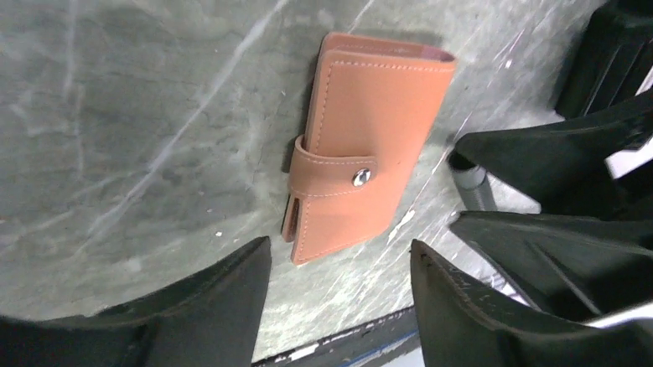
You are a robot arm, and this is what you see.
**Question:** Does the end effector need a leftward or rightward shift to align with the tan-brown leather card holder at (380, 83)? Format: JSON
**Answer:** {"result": "right"}

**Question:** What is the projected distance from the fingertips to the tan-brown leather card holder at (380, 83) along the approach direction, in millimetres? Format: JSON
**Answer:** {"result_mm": 48}

